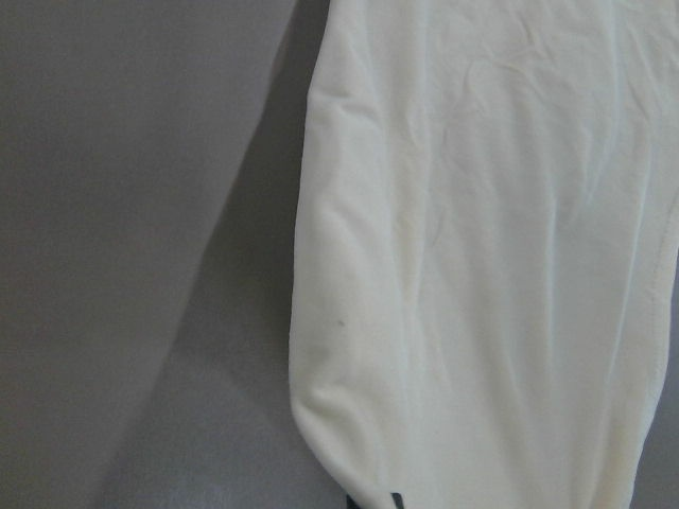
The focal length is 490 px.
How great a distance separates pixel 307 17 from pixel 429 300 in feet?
0.46

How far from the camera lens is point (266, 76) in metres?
0.20

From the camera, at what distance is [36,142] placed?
169 millimetres

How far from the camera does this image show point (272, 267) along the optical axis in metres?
0.21

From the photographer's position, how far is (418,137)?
9.15 inches

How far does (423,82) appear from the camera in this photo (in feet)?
0.76

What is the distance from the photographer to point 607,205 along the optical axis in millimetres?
299

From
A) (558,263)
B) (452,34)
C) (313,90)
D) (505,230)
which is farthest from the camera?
(558,263)

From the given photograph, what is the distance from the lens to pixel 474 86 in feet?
0.81

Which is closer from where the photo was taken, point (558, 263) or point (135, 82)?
point (135, 82)

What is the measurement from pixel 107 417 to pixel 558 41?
0.29m

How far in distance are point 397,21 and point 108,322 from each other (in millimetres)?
176

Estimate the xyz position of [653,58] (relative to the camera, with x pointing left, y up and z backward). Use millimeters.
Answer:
(-196, 124, -307)

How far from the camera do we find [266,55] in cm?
20.1

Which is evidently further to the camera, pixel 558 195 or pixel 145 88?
pixel 558 195

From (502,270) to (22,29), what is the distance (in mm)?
233

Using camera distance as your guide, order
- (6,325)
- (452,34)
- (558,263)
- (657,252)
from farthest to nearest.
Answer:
(657,252) → (558,263) → (452,34) → (6,325)

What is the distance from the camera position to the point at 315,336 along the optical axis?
18.4 centimetres

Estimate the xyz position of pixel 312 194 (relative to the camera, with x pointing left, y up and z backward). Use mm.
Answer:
(11, 25, -194)

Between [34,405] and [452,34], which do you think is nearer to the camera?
[34,405]

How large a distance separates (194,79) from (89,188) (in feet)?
0.19

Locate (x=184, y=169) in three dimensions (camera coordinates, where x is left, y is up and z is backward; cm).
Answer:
(6.0, 3.4, -19.1)

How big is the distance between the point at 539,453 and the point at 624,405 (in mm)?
79
